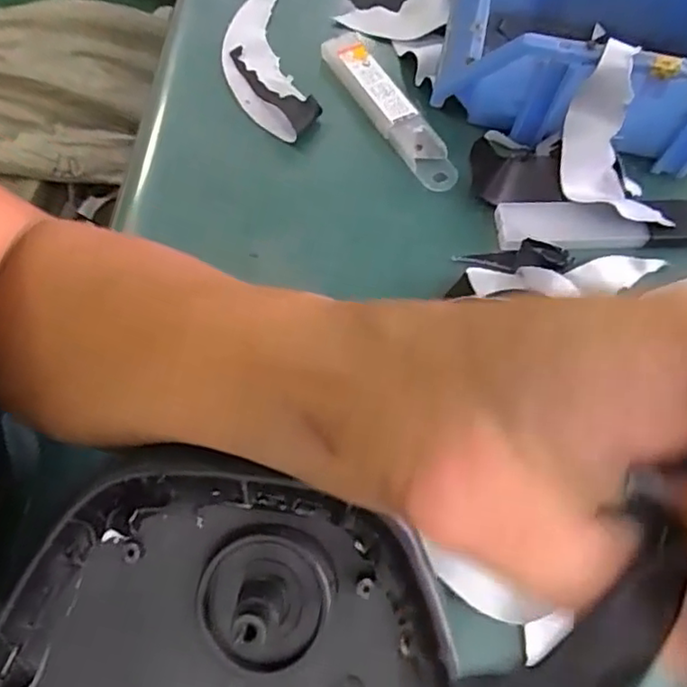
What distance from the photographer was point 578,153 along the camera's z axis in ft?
1.156

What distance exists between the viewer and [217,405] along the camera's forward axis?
0.596ft

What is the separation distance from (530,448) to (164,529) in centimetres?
12.2

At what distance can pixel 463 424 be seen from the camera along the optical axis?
0.135 m

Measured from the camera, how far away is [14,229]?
0.769 ft

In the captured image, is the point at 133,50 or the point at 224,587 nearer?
the point at 224,587

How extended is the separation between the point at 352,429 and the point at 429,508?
0.97 inches

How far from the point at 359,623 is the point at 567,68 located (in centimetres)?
27.0

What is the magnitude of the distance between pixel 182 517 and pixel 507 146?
0.275 meters

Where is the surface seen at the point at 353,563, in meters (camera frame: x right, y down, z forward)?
(0.003, 0.070, 0.213)

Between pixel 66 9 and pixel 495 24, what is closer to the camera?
pixel 495 24

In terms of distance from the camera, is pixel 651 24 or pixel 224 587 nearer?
pixel 224 587

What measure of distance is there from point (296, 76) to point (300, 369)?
0.921 feet

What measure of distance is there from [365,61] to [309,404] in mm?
288

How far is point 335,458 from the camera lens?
161 mm

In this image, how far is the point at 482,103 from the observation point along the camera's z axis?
0.354 m

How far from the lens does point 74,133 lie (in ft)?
2.786

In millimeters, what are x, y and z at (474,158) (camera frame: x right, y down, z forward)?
(79, -111, 363)

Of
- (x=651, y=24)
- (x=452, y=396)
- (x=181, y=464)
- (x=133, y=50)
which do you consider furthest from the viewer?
(x=133, y=50)

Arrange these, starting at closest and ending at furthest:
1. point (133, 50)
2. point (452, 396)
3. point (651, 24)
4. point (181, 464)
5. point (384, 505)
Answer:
point (452, 396)
point (384, 505)
point (181, 464)
point (651, 24)
point (133, 50)

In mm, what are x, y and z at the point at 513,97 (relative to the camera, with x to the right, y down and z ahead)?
(97, -141, 343)

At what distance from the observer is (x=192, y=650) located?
20.6 cm

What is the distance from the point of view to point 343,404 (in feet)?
0.517
